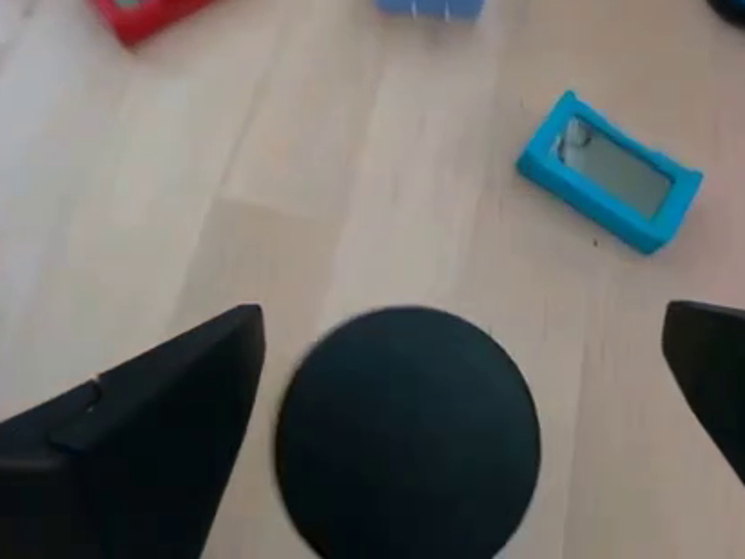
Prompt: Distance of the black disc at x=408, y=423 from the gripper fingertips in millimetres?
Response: 21 millimeters

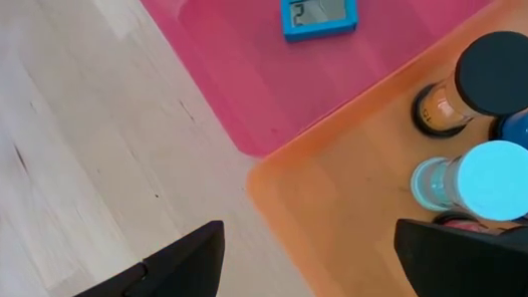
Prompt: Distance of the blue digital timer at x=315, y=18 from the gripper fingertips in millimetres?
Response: 229 millimeters

